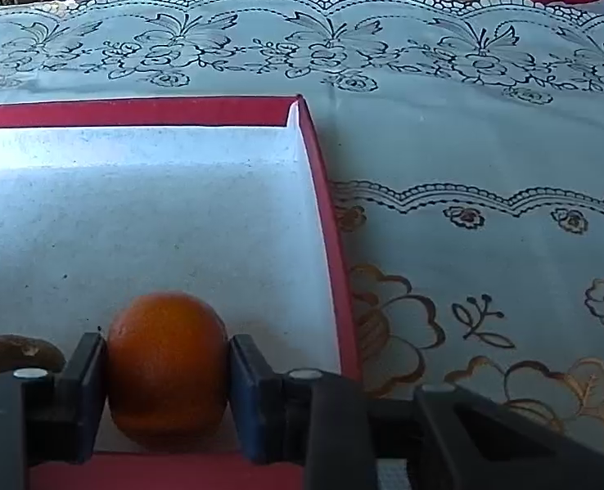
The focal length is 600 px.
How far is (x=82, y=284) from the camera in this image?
219 millimetres

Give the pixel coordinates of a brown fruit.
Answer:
[11, 355]

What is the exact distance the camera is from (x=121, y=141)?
0.282 meters

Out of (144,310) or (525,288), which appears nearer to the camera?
(144,310)

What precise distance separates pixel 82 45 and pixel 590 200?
1.256 feet

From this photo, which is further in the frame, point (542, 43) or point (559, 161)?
point (542, 43)

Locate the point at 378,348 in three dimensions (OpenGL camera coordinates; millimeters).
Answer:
(26, -35, -203)

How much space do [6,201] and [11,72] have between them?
19.4 centimetres

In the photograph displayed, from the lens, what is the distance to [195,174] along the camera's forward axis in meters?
0.282

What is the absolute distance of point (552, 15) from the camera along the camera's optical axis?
1.668ft

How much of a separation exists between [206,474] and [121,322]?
0.039 m

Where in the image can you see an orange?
(168, 374)

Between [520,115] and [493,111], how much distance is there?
0.060 ft

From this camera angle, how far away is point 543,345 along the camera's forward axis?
8.06 inches

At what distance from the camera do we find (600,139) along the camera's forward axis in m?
0.330

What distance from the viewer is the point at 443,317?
8.44 inches

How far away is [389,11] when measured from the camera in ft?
1.648

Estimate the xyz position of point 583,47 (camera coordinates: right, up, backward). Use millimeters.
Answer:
(252, 161, -471)

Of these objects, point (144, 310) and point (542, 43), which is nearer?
point (144, 310)
